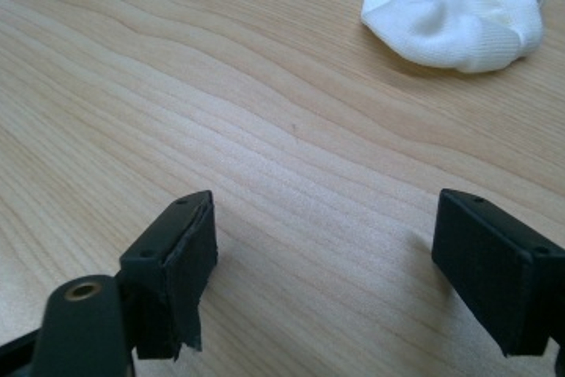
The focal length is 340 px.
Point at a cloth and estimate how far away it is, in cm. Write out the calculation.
Pixel: (468, 35)
Endpoints: (377, 36), (542, 36)
Apparent span = 542 - 377 = 165 px
Actual span ≈ 6.9 cm
Distance = focal length · actual span / apparent span = 340 · 6.9 / 165 = 14.2 cm
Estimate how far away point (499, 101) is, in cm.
14.0
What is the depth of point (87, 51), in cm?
15.7
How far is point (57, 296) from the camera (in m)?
0.059
